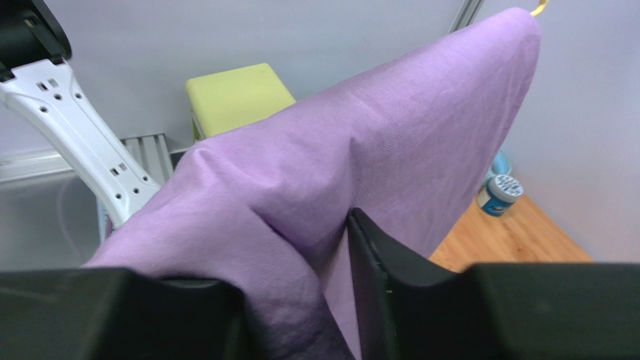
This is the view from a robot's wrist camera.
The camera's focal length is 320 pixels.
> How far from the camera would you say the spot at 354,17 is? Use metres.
0.673 meters
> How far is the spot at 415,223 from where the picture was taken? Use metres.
0.178 meters
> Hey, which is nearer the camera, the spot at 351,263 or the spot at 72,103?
the spot at 351,263
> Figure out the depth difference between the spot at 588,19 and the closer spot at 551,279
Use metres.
0.564 meters
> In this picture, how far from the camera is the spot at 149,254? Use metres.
0.074 meters
